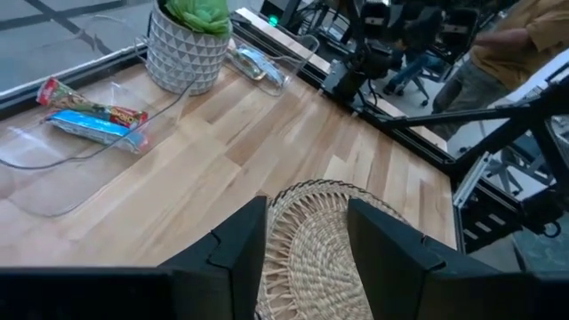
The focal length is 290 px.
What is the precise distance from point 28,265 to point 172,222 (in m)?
0.145

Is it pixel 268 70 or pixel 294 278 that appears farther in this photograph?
pixel 268 70

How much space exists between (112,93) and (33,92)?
0.328ft

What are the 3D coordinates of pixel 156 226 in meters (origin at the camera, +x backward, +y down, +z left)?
(-0.366, 0.081, 0.165)

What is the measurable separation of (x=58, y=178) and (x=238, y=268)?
0.394 m

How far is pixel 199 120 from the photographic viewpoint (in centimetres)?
51.4

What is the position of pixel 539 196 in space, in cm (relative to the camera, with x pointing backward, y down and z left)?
(-76.3, 9.2, -67.8)

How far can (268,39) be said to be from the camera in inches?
31.64

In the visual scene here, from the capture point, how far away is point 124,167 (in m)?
0.396

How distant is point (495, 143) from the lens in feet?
2.258

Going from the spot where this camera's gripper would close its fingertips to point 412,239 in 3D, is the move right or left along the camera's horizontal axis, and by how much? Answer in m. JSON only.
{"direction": "right", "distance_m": 0.021}

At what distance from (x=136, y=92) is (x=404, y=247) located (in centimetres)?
53.1

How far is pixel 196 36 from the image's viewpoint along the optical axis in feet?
1.485

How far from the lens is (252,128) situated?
1.847 feet

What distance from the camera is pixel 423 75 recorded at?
3462 mm

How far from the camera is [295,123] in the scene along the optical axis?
2.078 feet

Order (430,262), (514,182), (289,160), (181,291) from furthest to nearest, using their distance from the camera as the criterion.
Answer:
(514,182)
(289,160)
(430,262)
(181,291)

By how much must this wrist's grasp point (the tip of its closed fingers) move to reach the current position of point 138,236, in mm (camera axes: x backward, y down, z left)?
(-238, 71, 190)

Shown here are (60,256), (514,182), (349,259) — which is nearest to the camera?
(60,256)

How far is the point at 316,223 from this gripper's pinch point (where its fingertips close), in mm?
372

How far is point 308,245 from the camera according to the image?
43.7cm

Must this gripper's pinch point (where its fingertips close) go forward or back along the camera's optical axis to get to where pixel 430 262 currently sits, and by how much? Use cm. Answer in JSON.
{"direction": "back", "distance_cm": 4.9}

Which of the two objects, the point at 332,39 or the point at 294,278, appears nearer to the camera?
the point at 294,278

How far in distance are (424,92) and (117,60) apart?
372.6cm

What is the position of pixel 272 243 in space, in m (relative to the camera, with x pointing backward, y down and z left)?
(-0.416, 0.116, 0.020)

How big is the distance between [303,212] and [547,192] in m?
0.710

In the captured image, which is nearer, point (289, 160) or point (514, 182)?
point (289, 160)
